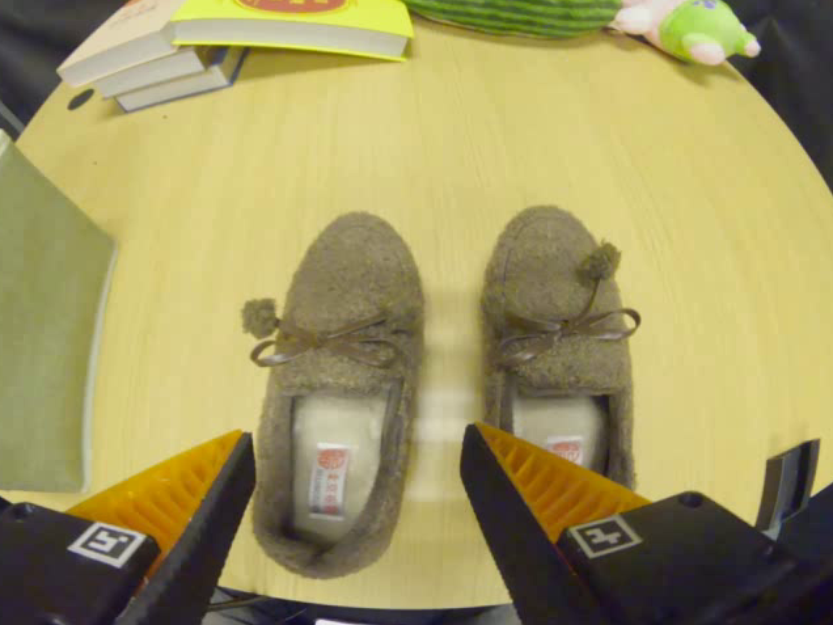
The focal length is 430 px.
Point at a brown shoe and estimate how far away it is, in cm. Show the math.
Position in the image: (341, 354)
Edges: (266, 395), (413, 395)
Span in pixels = 413 - 266 = 147 px
Real span ≈ 7.3 cm
Depth = focal length × real span / span in pixels = 430 × 7.3 / 147 = 21.4 cm
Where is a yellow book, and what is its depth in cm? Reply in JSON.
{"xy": [300, 13], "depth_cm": 38.7}
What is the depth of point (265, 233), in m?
0.34
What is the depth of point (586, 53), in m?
0.37
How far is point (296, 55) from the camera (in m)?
0.45
